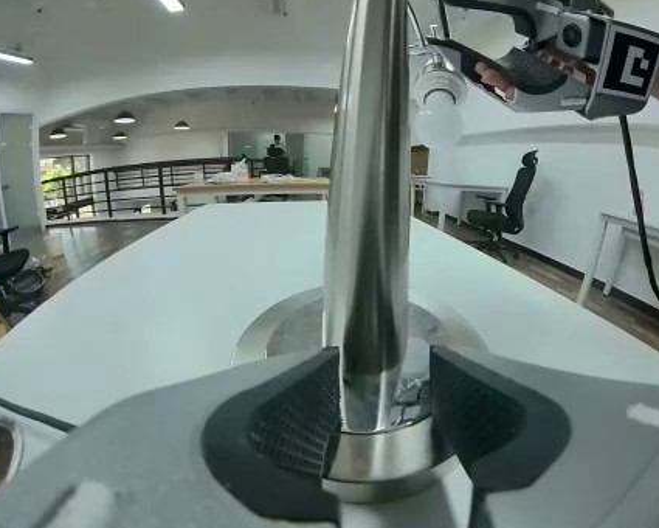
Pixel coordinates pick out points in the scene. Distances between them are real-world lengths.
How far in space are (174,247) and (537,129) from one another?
3.026 meters

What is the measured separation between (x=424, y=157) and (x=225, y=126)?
14.224 ft

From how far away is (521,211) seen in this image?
5.881 feet

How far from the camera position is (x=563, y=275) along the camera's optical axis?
1.597 meters

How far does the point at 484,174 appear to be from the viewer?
2.617m

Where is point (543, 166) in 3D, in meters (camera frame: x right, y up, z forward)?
(2.216, 0.986, 1.664)

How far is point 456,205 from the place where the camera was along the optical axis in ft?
11.378

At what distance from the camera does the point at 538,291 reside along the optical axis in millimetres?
218

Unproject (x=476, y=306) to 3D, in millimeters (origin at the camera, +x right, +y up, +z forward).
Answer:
(153, -50, 216)

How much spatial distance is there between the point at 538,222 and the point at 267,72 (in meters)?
4.390

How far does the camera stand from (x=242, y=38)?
106.87 inches

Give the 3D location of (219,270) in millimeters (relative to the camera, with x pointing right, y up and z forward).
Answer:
(-153, -12, 322)

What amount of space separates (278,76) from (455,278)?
4.176 metres

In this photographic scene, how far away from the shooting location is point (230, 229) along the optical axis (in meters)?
0.510

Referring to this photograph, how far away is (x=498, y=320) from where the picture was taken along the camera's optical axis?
19.1 cm

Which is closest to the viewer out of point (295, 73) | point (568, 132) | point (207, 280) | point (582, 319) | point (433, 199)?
point (582, 319)

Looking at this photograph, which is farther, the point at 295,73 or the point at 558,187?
the point at 295,73

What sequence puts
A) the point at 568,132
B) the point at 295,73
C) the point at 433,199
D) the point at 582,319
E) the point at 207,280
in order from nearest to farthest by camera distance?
the point at 582,319
the point at 207,280
the point at 568,132
the point at 295,73
the point at 433,199

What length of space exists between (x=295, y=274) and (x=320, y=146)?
5155 millimetres

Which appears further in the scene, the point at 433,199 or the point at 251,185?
the point at 433,199

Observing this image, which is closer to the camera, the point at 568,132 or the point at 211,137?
the point at 568,132

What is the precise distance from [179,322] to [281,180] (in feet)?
5.640

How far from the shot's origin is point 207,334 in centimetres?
20.5
